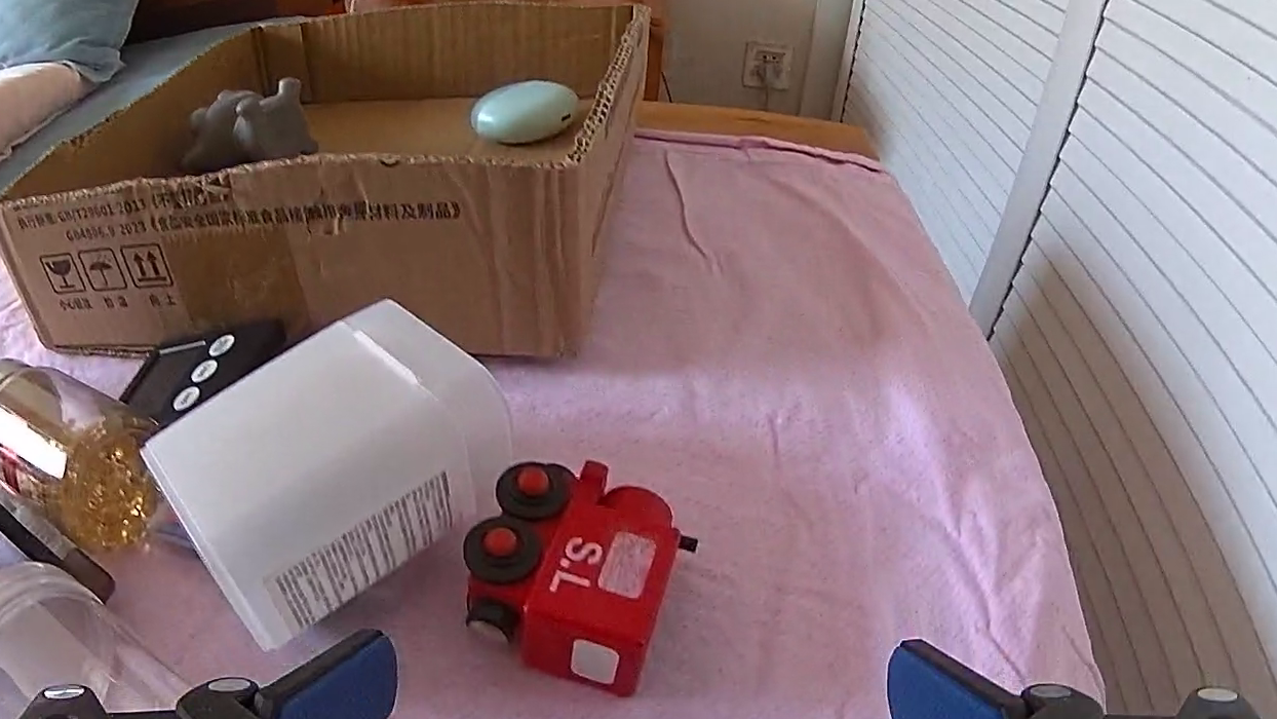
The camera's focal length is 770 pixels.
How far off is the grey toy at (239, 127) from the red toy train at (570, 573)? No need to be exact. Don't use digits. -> twelve inches
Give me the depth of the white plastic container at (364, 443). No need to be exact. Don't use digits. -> seven inches
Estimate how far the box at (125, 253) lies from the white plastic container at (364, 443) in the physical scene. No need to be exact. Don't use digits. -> six inches
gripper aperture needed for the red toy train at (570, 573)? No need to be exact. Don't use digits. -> two inches
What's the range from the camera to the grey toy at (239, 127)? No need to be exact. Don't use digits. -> twelve inches
